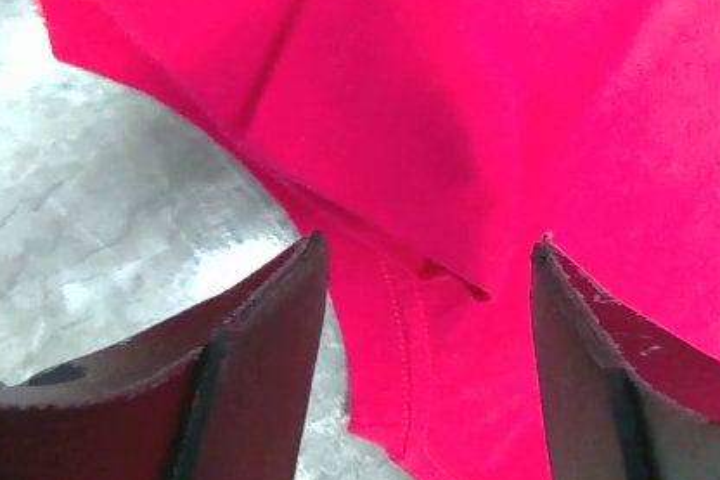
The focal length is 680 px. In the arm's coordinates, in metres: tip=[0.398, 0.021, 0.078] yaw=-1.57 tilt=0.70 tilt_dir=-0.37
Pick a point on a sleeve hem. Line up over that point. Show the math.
Sleeve hem: at (407, 363)
Where the gripper would land: (390, 205)
Error right in the image ≈ 0.009 m
Error up in the image ≈ -0.060 m
Image right, in the arm's axes = (cos(yaw), sin(yaw)) = (cos(-1.57), sin(-1.57)) = (0.001, -1.000)
Image up, in the arm's axes = (-sin(yaw), cos(yaw)) = (1.000, 0.001)
Move = error right · image right + error up · image up = 0.009 · (0.001, -1.000) + (-0.060) · (1.000, 0.001) = (-0.060, -0.009) m
Goal = tip + move = (0.398, 0.021) + (-0.060, -0.009) = (0.338, 0.012) m
Length of the move = √((-0.060)² + (-0.009)²) = 0.061 m
Lined up before the move (within 0.02 m)? 0.061 ≥ 0.02, so no
